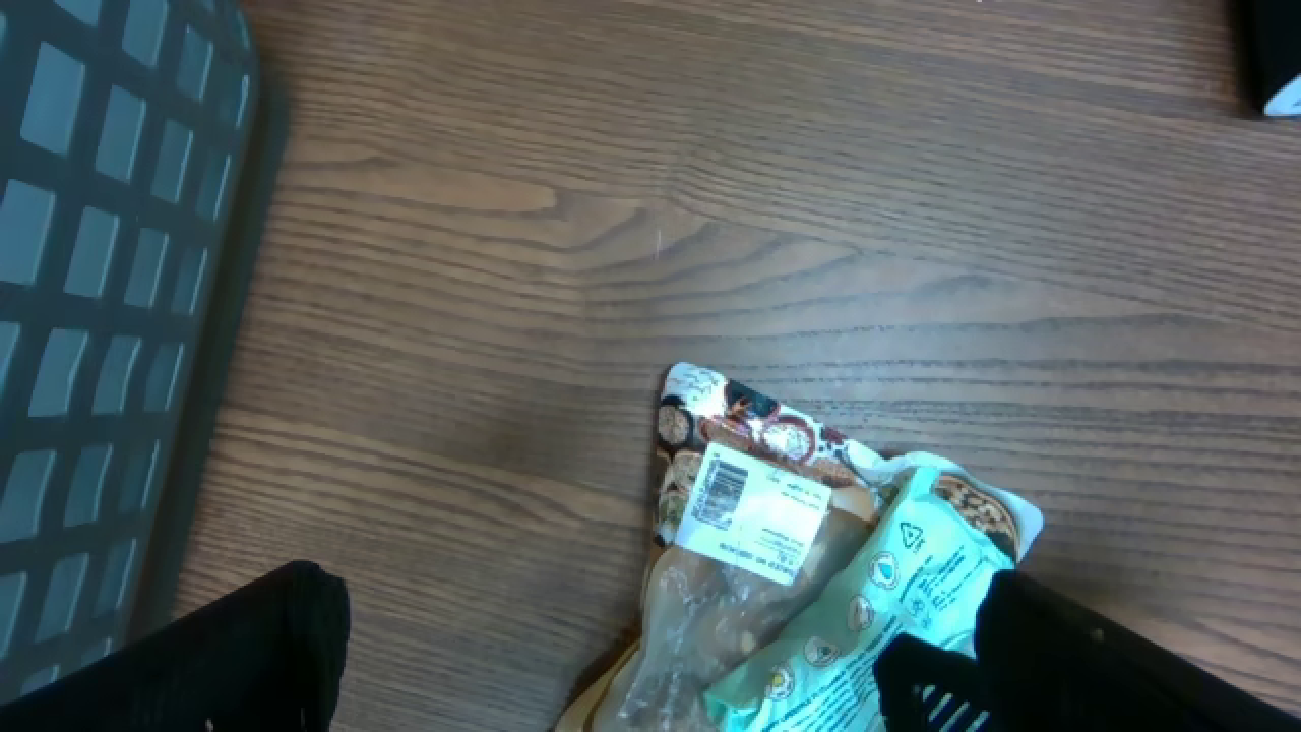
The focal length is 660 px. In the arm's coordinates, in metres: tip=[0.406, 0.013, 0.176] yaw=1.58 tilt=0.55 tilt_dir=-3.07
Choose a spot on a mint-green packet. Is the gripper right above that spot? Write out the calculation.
Mint-green packet: at (909, 588)
Spot straight below the gripper: (667, 497)
Offset right in the image ≈ 0.085 m
Offset up in the image ≈ -0.030 m
Image right, in the arm's axes = (cos(yaw), sin(yaw)) = (cos(1.58), sin(1.58)) = (-0.009, 1.000)
Image up, in the arm's axes = (-sin(yaw), cos(yaw)) = (-1.000, -0.009)
Move = offset right × image right + offset up × image up = 0.085 × (-0.009, 1.000) + (-0.030) × (-1.000, -0.009) = (0.029, 0.085) m
Goal = tip + move = (0.406, 0.013) + (0.029, 0.085) = (0.435, 0.098) m
Distance to move = √(0.029² + 0.085²) = 0.090 m
Lined up (within 0.02 m)? 0.090 ≥ 0.02, so no
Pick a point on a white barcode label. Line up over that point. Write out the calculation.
White barcode label: at (757, 507)
Spot straight below the gripper: (667, 497)
Offset right in the image ≈ 0.033 m
Offset up in the image ≈ -0.003 m
Image right, in the arm's axes = (cos(yaw), sin(yaw)) = (cos(1.58), sin(1.58)) = (-0.009, 1.000)
Image up, in the arm's axes = (-sin(yaw), cos(yaw)) = (-1.000, -0.009)
Move = offset right × image right + offset up × image up = 0.033 × (-0.009, 1.000) + (-0.003) × (-1.000, -0.009) = (0.003, 0.033) m
Goal = tip + move = (0.406, 0.013) + (0.003, 0.033) = (0.409, 0.046) m
Distance to move = √(0.003² + 0.033²) = 0.033 m
Lined up already (within 0.02 m)? 0.033 ≥ 0.02, so no
